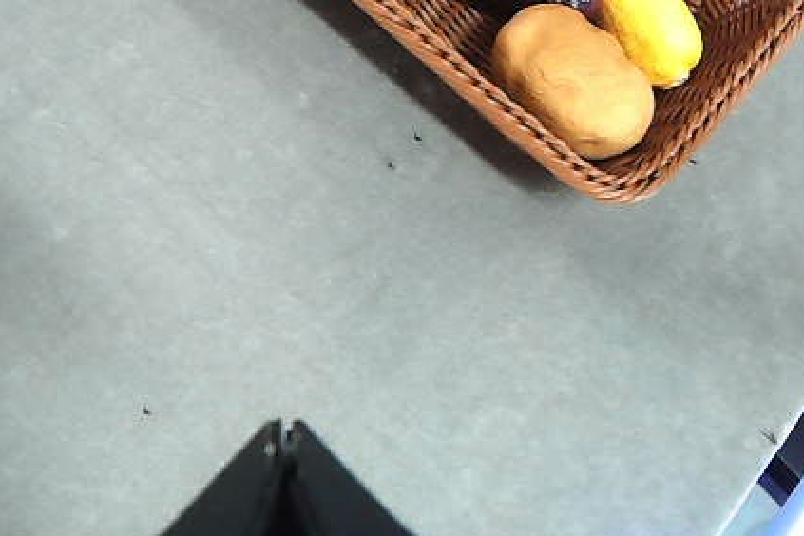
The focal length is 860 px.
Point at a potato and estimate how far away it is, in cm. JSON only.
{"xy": [563, 65], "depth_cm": 44.1}
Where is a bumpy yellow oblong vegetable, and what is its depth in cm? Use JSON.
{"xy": [647, 16], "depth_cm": 45.6}
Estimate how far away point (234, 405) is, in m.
0.437
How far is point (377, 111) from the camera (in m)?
0.496
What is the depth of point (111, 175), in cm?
46.9
